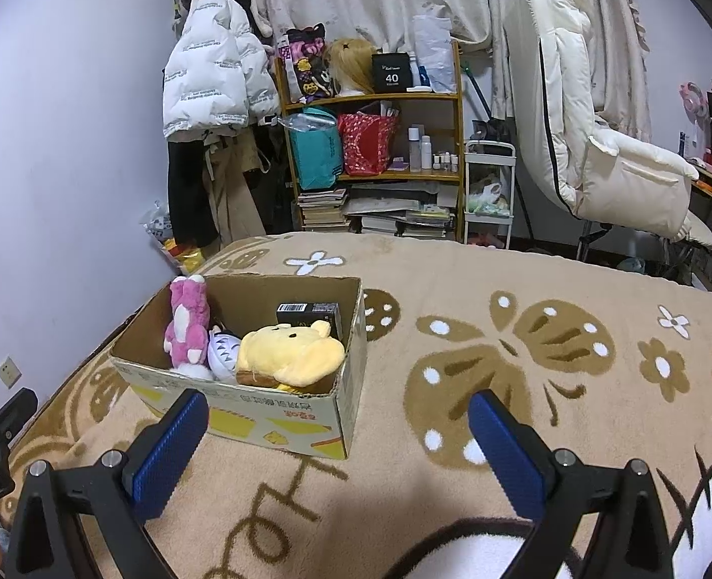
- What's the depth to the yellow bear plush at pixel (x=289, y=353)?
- About 221 mm.
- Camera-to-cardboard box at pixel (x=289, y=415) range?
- About 218 mm.
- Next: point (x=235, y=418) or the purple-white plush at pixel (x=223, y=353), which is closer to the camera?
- Point (x=235, y=418).
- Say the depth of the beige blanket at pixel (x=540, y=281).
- About 471 mm.
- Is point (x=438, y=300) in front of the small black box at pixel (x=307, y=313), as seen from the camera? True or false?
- False.
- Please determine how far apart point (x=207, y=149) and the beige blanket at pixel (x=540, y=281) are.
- About 1157 mm.
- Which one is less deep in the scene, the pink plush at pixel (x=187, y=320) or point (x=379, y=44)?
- The pink plush at pixel (x=187, y=320).
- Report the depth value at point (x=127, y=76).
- About 799 mm.
